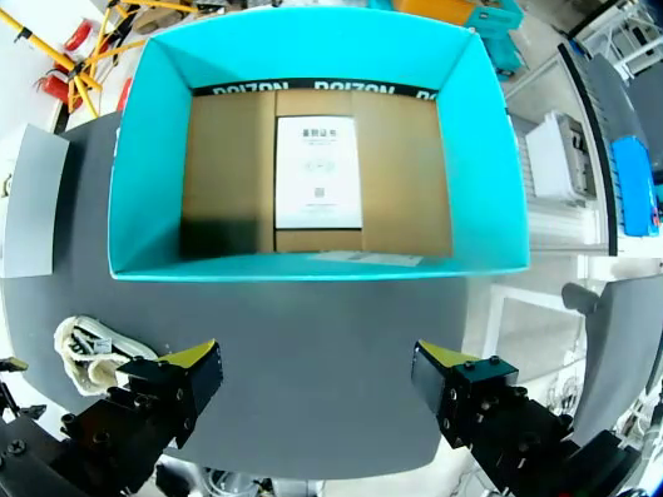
Between the spot at pixel (448,114) and the white paper sheet at (318,170), the distance is 21.3 centimetres.
Measured from the camera, the closer of the white paper sheet at (318,170) and the spot at pixel (530,177) is the white paper sheet at (318,170).
The camera sees the spot at pixel (267,227) at a depth of 34.6 centimetres.
Of the spot at pixel (448,114) and the spot at pixel (159,232), the more distant from the viewpoint is the spot at pixel (448,114).
The distance between the lens and the spot at pixel (412,225) is 35.6 centimetres.
Measured point to point, the spot at pixel (267,227) and the spot at pixel (281,404) are 26.5 centimetres apart.
